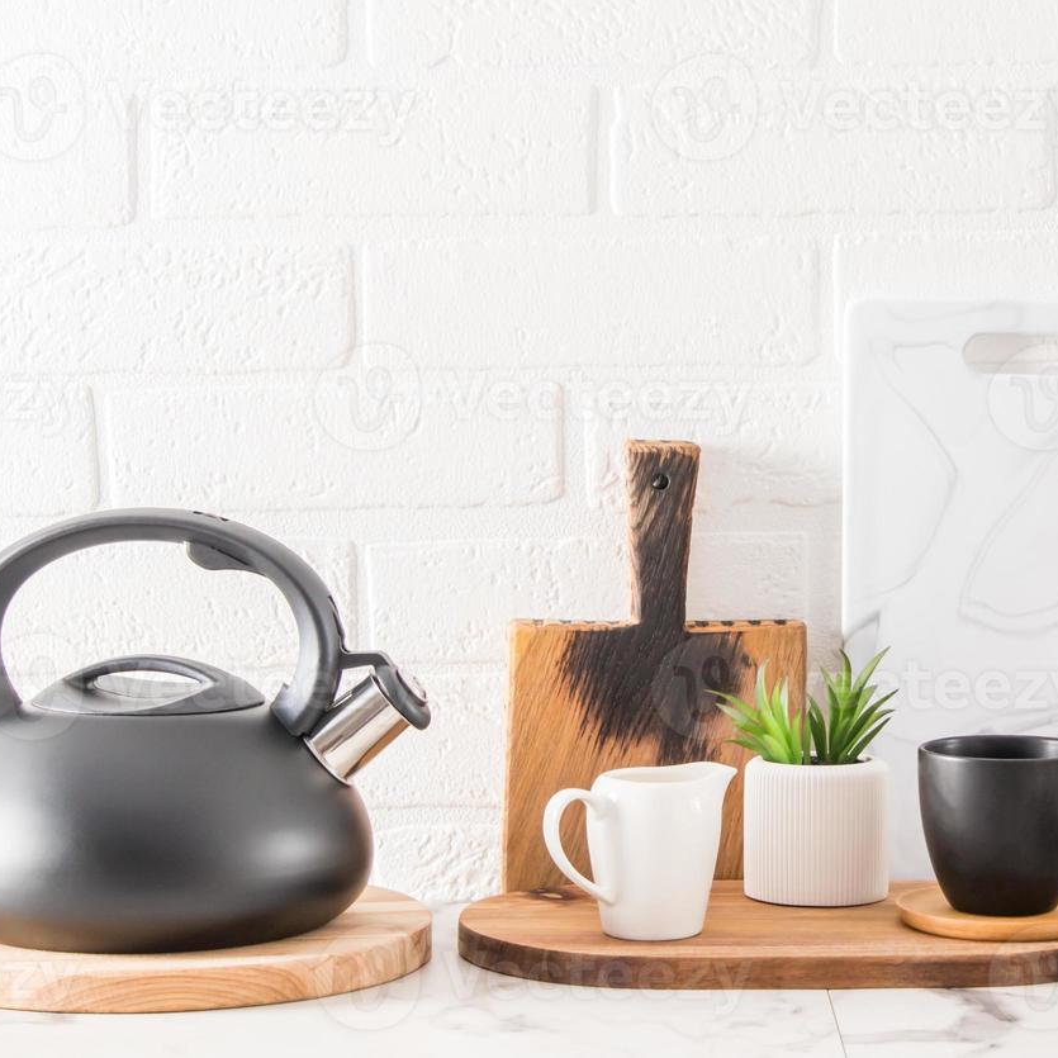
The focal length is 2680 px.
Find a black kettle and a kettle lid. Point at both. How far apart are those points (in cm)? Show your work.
Black kettle: at (157, 772), depth ≈ 125.8 cm
Kettle lid: at (148, 688), depth ≈ 131.9 cm
Offset across the image ≈ 3.9 cm
Depth offset = 131.9 - 125.8 = 6.1 cm
Distance = sqrt(offset across the image^2 + depth offset^2) = sqrt(3.9^2 + 6.1^2) = 7.2 cm
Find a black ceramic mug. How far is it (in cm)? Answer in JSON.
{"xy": [1016, 820], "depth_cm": 130.4}
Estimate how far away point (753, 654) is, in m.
1.442
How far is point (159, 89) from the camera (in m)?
1.463
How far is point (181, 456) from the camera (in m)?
1.463
